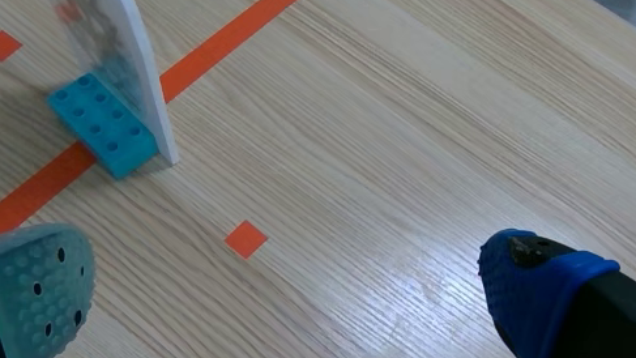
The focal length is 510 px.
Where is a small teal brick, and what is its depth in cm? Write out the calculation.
Pixel: (84, 105)
Opposite edges: (67, 85), (141, 164)
Apparent size = √((141 − 67)² + (164 − 85)²) = 108 px
True size ≈ 6.7 cm
Distance from the camera = focal length × true size / apparent size = 510 × 6.7 / 108 = 31.6 cm
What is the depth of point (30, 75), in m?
0.338
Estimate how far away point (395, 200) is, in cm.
35.0
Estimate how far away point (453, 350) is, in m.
0.316
